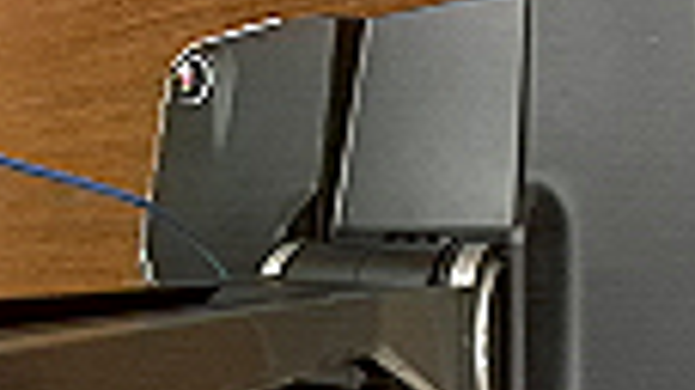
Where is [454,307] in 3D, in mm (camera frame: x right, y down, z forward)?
(65, 69, 331)

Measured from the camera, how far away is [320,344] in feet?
0.78

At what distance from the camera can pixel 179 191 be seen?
61.8 cm

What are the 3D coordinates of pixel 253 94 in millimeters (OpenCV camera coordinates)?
(-97, -105, 590)

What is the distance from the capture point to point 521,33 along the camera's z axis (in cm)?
49.3

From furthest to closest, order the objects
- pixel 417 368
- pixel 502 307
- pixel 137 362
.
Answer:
pixel 502 307 → pixel 417 368 → pixel 137 362

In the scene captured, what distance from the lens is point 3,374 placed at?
133 mm

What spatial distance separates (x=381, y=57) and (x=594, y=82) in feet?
0.73

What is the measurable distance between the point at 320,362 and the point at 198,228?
38.9 centimetres

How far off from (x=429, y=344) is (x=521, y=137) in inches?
8.70

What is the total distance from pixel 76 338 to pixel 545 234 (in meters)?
0.33

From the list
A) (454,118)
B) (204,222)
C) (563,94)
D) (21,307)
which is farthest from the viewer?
(204,222)

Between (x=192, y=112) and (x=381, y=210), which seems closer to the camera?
(x=381, y=210)

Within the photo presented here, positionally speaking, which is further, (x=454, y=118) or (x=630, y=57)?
(x=454, y=118)

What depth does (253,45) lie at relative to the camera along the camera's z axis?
0.60 m

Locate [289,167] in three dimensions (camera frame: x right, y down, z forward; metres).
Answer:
(-0.055, -0.027, 0.546)

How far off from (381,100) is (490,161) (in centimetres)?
13.7

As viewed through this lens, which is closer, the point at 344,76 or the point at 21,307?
the point at 21,307

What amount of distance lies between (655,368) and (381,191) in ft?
0.89

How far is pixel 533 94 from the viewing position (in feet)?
1.42

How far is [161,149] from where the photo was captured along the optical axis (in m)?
0.64

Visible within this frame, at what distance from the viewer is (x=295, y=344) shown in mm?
223

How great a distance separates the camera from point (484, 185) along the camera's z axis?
467 millimetres
